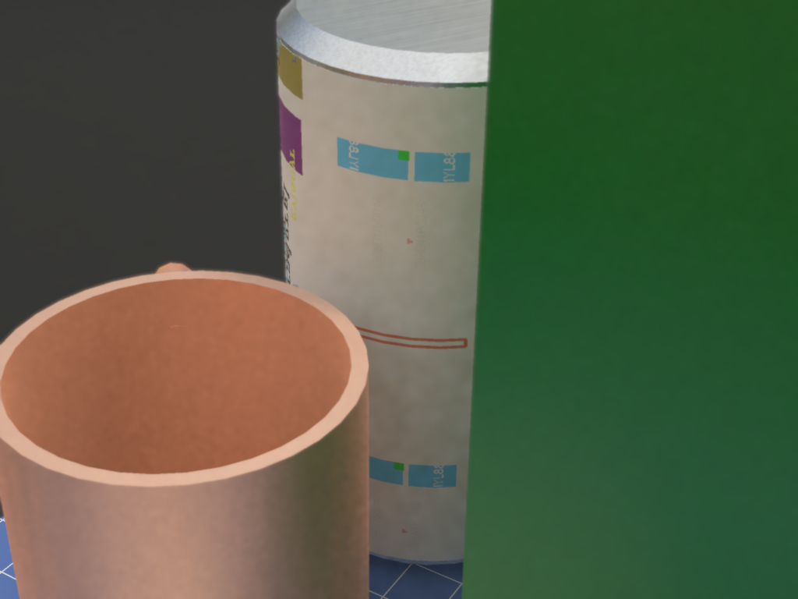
Estimate the true distance between the mug @ (186,411) and the point at (579,105). [meters] 0.144
What depth does the camera see the mug @ (186,411) at (meters)? 0.268
Could you estimate how far the point at (758,113) is from the camera (meters)? 0.140
which is nearer, the point at (399,52) or the point at (730,6) point at (730,6)
Which object, the point at (579,105) or the point at (442,271), has more distance to the camera? point at (442,271)
